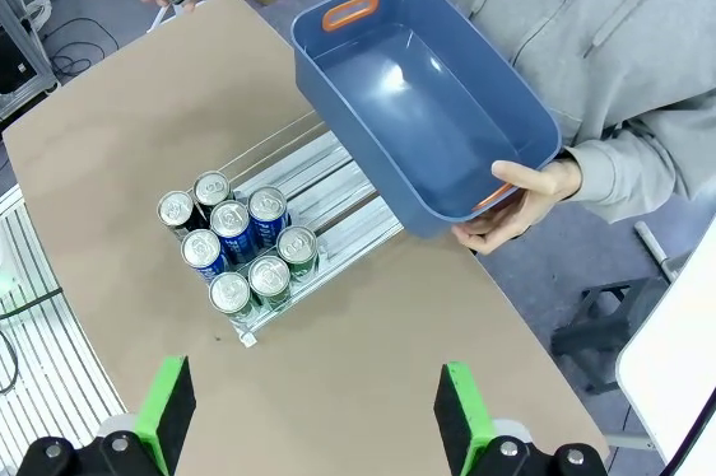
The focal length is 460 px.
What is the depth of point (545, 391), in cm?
64.7
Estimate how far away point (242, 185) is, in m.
0.754
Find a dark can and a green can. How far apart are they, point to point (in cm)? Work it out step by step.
Dark can: at (266, 200), depth ≈ 59.7 cm
Green can: at (298, 250), depth ≈ 57.5 cm
Offset in the image plane ≈ 7.7 cm
Depth offset = 59.7 - 57.5 = 2.2 cm
Straight-line distance = sqrt(offset in the image plane^2 + depth offset^2) = sqrt(7.7^2 + 2.2^2) = 8.0 cm
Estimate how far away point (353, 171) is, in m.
0.756
